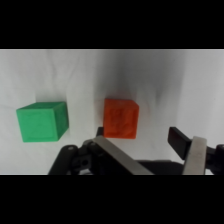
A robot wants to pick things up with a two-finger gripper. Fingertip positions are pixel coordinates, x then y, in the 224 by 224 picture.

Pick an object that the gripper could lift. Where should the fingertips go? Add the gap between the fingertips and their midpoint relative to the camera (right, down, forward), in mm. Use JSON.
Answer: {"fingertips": [[99, 116], [140, 117]], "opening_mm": 71, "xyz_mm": [13, 6, 207]}

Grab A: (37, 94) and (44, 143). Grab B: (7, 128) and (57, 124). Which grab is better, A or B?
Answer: A

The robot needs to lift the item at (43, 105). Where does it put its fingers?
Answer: [[25, 102], [68, 135]]

